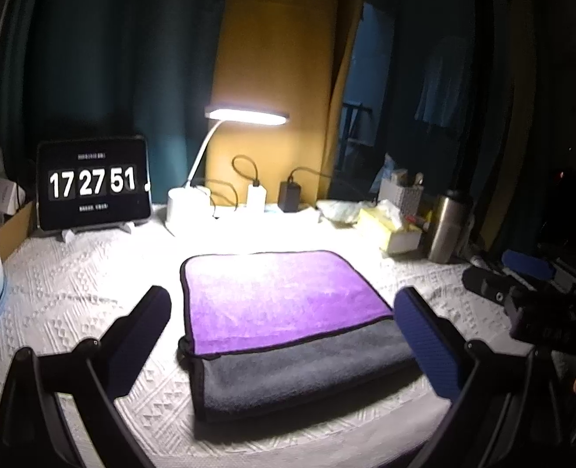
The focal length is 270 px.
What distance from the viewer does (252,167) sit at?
1.993ft

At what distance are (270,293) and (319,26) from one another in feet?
1.757

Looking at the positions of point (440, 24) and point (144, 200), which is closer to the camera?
point (144, 200)

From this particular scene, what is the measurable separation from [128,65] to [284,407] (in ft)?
2.127

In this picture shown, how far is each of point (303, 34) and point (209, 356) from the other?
59.1cm

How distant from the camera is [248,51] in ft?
1.499

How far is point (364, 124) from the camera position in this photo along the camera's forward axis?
2.464 m

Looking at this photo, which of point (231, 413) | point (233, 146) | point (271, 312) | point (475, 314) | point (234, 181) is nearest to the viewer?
point (231, 413)

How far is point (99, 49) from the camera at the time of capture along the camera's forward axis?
1.162ft

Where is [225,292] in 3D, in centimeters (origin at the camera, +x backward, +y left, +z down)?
(-38.1, 9.0, 8.6)

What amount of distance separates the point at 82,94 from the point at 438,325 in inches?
25.94

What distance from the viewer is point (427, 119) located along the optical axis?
1.747 metres

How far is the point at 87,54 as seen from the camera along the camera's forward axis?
343mm

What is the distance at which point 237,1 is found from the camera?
1.280 feet

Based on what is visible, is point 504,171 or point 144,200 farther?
point 504,171

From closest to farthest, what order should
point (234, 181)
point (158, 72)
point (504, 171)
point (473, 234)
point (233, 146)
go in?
1. point (158, 72)
2. point (233, 146)
3. point (234, 181)
4. point (504, 171)
5. point (473, 234)

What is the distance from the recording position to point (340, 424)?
222mm

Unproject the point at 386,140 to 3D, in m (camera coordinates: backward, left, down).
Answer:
(-2.233, -0.913, -0.842)

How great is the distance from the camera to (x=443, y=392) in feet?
0.225

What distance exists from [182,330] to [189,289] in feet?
0.260

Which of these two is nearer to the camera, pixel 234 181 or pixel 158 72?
pixel 158 72

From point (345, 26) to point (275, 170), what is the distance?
0.384 m

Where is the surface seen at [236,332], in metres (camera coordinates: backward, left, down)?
(-0.316, 0.063, 0.124)
